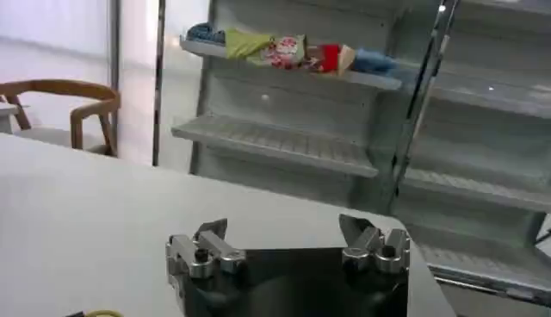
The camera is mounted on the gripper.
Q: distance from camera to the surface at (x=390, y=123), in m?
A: 1.173 m
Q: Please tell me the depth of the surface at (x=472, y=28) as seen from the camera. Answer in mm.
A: 1112 mm
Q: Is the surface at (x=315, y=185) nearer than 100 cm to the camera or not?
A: nope
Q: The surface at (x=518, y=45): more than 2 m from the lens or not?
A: nope
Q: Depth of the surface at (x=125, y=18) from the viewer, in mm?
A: 1711 mm
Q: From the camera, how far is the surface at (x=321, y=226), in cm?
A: 55.6 cm
